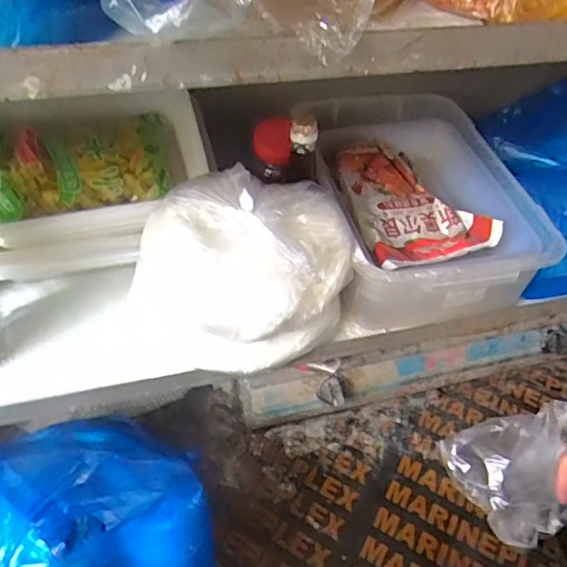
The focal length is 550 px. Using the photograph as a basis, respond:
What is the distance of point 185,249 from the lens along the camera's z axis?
1.976 ft

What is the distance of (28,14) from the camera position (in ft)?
1.157

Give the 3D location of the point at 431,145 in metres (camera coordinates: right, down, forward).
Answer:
(0.236, -0.220, 0.883)

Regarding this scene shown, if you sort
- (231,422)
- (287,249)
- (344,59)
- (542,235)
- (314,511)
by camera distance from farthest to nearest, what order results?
(231,422) > (314,511) > (542,235) > (287,249) > (344,59)

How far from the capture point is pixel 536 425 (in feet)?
2.646

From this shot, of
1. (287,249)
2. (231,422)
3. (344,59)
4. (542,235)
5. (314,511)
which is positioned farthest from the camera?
(231,422)

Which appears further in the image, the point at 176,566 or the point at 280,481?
the point at 280,481

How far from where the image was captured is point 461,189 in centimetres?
83.9

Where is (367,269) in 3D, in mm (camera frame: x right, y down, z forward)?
(99, -17, 657)

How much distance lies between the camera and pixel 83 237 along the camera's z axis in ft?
2.299

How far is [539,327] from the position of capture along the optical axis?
0.955 m

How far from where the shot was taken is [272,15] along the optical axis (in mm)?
387

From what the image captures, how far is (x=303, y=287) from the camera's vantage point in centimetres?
60.7

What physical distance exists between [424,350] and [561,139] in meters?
0.377

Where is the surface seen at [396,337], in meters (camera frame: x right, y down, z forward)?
(0.157, 0.074, 0.769)

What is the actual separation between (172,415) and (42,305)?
275 mm

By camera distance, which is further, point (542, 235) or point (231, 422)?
point (231, 422)

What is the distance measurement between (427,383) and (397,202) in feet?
1.088

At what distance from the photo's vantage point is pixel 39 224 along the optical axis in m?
0.668

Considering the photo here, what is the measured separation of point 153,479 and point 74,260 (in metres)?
0.303

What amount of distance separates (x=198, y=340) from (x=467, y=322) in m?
0.388

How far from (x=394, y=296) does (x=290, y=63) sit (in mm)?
356
